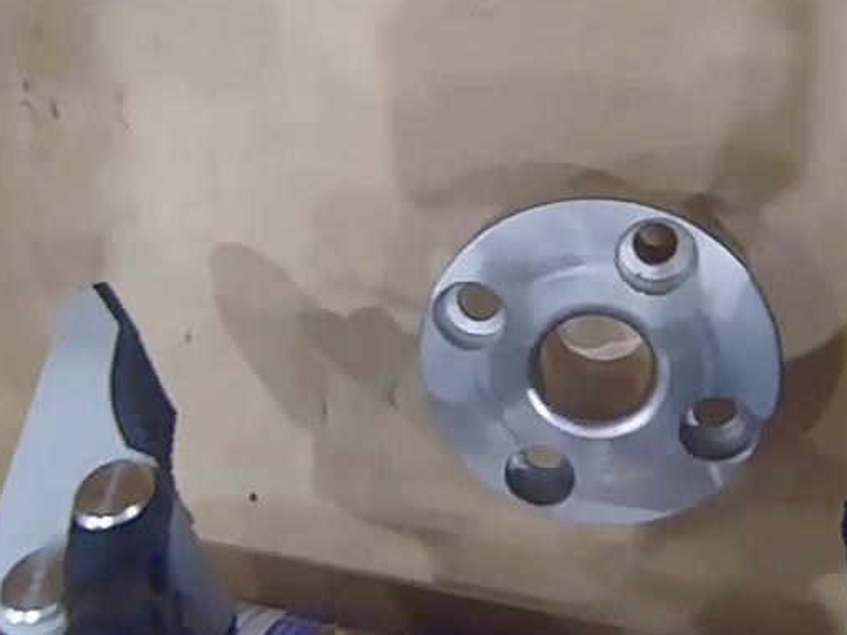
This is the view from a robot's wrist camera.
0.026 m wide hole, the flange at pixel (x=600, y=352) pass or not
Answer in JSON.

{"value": false}

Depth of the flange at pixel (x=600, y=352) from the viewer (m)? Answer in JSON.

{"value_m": 0.129}

